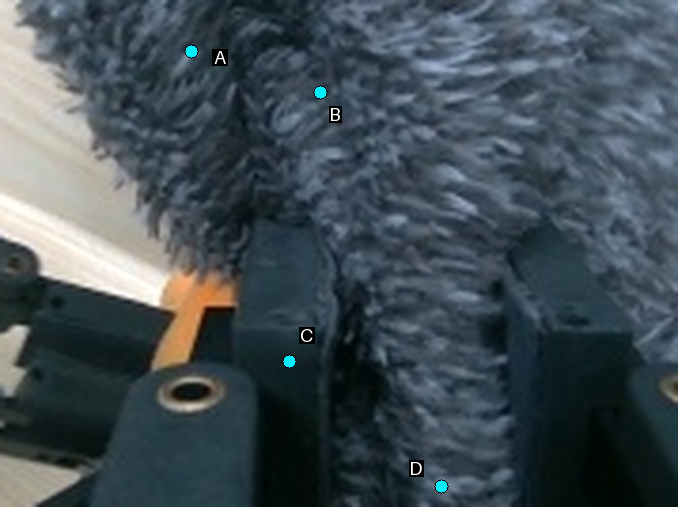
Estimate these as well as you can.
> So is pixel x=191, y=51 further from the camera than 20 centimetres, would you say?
No
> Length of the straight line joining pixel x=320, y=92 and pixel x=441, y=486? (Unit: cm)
About 4.4 centimetres
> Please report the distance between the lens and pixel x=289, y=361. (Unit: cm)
About 7.7 centimetres
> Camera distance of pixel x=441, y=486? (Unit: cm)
About 8.7 centimetres
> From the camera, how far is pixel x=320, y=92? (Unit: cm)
About 9.2 centimetres
